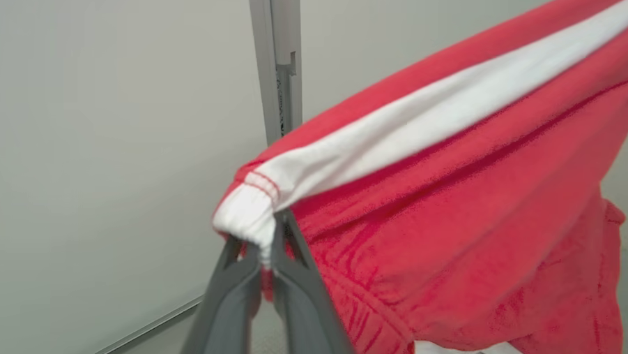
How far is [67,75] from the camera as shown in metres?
0.331

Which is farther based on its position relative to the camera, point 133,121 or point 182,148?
point 182,148

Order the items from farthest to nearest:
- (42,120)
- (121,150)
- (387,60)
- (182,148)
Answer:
(387,60) → (182,148) → (121,150) → (42,120)

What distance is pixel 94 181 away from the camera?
404 mm

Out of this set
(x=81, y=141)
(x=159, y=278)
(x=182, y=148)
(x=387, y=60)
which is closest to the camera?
(x=81, y=141)

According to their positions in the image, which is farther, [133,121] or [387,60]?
[387,60]

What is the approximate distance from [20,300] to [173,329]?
0.865 ft

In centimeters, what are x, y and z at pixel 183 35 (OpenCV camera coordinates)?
(-15.4, -16.8, 38.9)

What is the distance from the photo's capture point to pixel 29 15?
11.33 inches

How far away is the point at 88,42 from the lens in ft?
1.081

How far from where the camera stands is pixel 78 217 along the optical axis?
413 mm

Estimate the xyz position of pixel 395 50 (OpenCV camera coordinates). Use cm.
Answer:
(14.2, -22.4, 63.0)

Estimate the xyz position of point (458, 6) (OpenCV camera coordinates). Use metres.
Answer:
(0.270, -0.320, 0.678)

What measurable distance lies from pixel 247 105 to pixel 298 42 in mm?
116

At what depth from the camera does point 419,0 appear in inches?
23.72

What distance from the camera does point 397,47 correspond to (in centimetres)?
63.1

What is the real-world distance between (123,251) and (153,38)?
31.5 cm

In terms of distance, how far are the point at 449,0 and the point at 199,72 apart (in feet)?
1.596

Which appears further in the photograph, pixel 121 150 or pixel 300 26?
pixel 300 26

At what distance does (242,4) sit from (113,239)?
0.370 meters

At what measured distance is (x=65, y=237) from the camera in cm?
41.5

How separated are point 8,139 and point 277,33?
13.60 inches

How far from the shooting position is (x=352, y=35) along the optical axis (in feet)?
1.805
